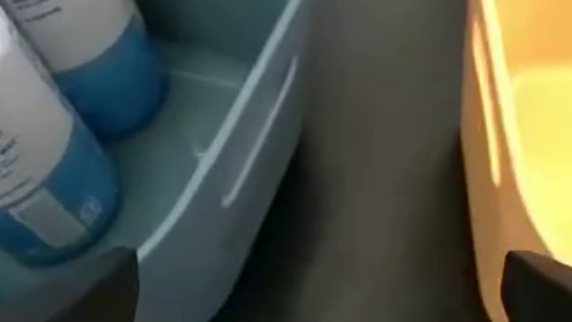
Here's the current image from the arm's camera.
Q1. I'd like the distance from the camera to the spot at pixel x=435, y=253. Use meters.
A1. The depth is 0.247 meters.

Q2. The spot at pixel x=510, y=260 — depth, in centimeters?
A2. Somewhere near 10.7 centimeters.

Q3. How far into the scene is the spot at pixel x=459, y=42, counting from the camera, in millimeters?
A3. Approximately 304 millimeters.

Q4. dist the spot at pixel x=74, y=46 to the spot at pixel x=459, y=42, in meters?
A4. roughly 0.194 meters

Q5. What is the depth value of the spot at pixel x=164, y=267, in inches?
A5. That's 5.9 inches.

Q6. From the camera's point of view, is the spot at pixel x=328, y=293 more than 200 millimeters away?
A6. yes

